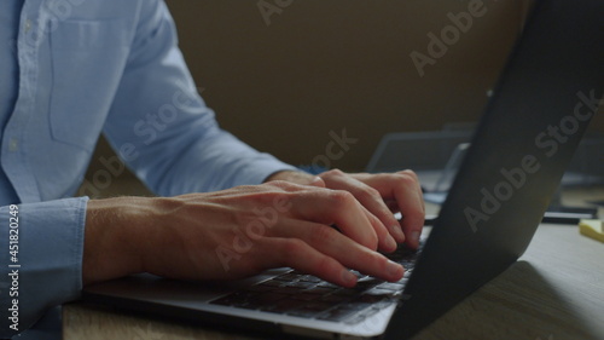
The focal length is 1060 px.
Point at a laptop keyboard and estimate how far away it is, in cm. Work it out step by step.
Location: (324, 294)
Edges: (210, 301), (406, 282)
Size in the image = √((406 - 210)² + (301 - 282)²) = 197 px
Real size ≈ 12.0 cm
Depth = focal length × real size / size in the image = 1060 × 12.0 / 197 = 64.6 cm
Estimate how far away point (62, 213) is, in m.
0.729
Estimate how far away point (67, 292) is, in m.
0.688
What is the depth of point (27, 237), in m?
0.720
